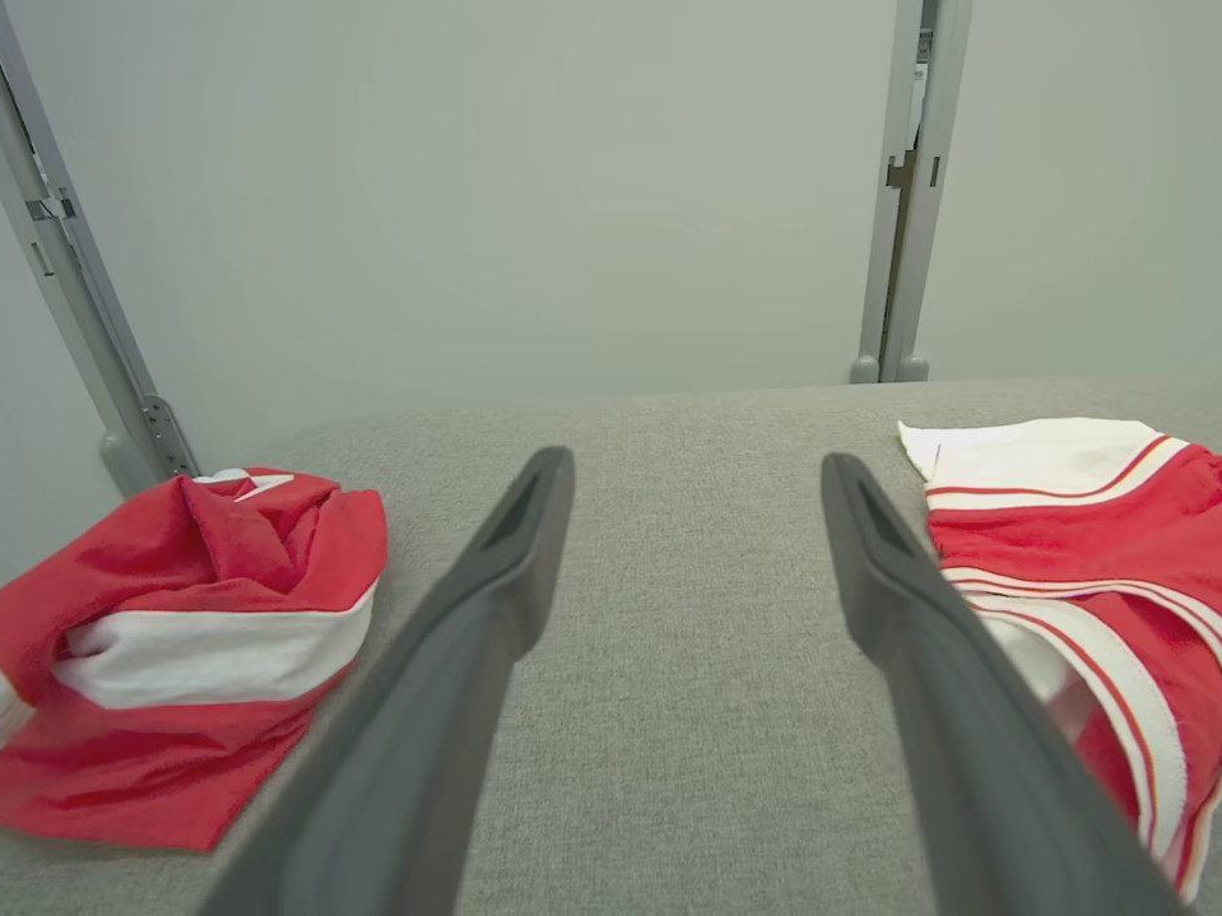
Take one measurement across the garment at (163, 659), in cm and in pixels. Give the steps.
Real span ≈ 12.2 cm
Opposite edges: (143, 845), (184, 479)
Span in pixels = √((184 − 143)² + (845 − 479)²) = 368 px
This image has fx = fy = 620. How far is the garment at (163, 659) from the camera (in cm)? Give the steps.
Distance from the camera = focal length × real span ÷ span in pixels = 620 × 12.2 ÷ 368 = 20.6 cm
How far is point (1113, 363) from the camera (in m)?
0.89
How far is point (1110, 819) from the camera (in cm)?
5.3
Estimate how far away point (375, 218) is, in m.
0.74
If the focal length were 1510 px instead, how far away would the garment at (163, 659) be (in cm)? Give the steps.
Distance from the camera = focal length × real span ÷ span in pixels = 1510 × 12.2 ÷ 368 = 50.1 cm
